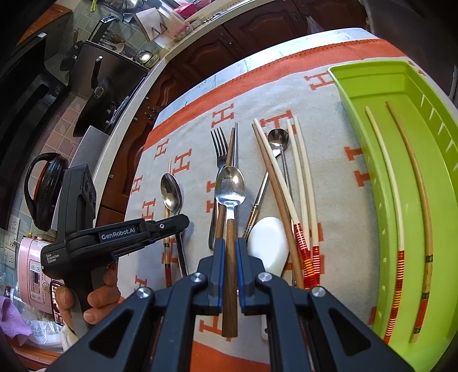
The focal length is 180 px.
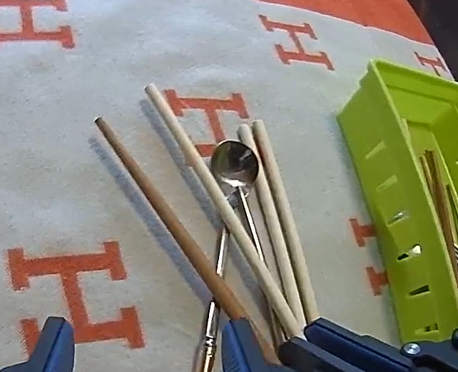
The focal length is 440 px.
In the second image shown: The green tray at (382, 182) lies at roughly 23.5 cm from the camera.
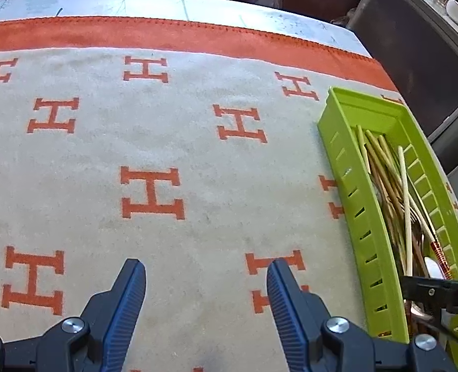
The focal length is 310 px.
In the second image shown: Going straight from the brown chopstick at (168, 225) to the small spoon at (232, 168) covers 4.3 cm.
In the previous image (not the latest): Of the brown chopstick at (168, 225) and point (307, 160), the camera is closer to the brown chopstick at (168, 225).
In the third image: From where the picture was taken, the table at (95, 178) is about 22.0 cm away.
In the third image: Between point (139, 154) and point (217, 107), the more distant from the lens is point (217, 107).
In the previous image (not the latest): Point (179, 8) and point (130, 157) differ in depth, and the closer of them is point (130, 157).
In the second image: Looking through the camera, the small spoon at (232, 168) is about 20.5 cm away.
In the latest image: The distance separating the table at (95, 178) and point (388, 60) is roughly 91.7 cm.
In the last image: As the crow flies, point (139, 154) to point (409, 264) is 24.3 cm.
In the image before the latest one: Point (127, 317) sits 16.2 cm from the camera.
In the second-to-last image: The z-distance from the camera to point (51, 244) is 16.1 cm.
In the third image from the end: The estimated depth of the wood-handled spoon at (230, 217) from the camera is 13.7 cm.
